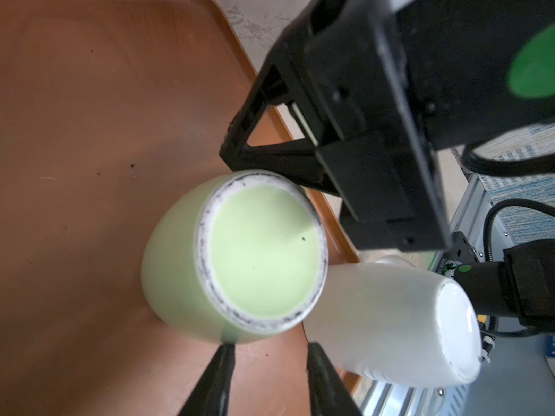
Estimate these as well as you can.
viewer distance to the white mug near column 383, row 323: 6 in
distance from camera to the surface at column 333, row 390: 3 in
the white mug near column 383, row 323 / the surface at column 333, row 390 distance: 4 in
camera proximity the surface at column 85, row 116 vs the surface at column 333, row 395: the surface at column 333, row 395
